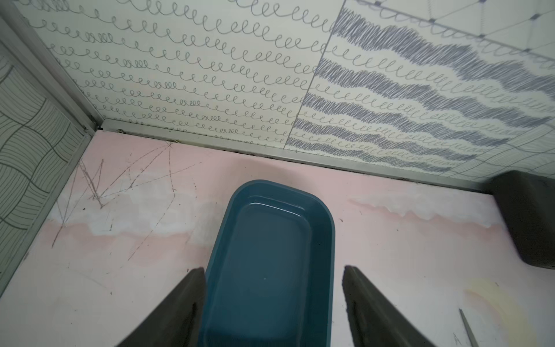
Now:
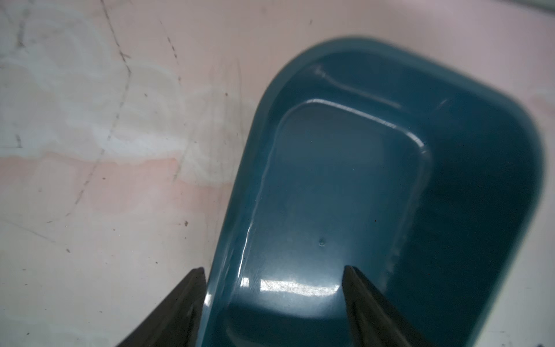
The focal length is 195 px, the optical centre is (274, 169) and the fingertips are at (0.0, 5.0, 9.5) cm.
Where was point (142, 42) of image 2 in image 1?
[182, 184]
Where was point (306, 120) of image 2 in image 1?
[252, 211]
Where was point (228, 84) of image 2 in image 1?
[217, 198]
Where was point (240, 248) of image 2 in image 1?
[217, 285]
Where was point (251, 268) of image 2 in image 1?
[223, 300]
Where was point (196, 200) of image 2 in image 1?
[195, 255]
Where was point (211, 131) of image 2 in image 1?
[207, 219]
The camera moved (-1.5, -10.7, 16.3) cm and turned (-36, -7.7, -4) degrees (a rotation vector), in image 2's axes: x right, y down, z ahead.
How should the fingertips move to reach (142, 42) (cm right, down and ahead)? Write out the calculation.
Same point in image 1: (182, 184)
Lens distortion: small
Corrected for the turn = (182, 184) rotated by (36, 7.7, 4) degrees = (204, 45)
Parallax in x = 204 - 142 = 62 px
Pixels from centre = 204 - 274 = -70 px
Depth = (focal length × move right - pixels from centre × move ahead) / parallax = (195 × (-1.5) - (-70) × 16.3) / 62 = (-292.5 - (-1141)) / 62 = 848.5 / 62 = 13.7 cm
Right of the camera ≈ -9.3 cm
Down from the camera ≈ -8.3 cm
From the fingertips = (right, down, depth) - fingertips = (-9.3, -8.3, 13.7) - (0.0, 5.0, 9.5) = (-9.3, -13.3, 4.2) cm
If I closed now, would that point be between the fingertips? no
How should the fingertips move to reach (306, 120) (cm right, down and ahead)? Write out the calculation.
Same point in image 1: (252, 211)
Lens distortion: small, but non-square pixels can throw off triangulation
Estimated depth ≈ 15.0 cm
Right of the camera ≈ 2.5 cm
Down from the camera ≈ -3.5 cm
From the fingertips = (right, down, depth) - fingertips = (2.5, -3.5, 15.0) - (0.0, 5.0, 9.5) = (2.5, -8.5, 5.5) cm
If I closed now, would that point be between the fingertips? no
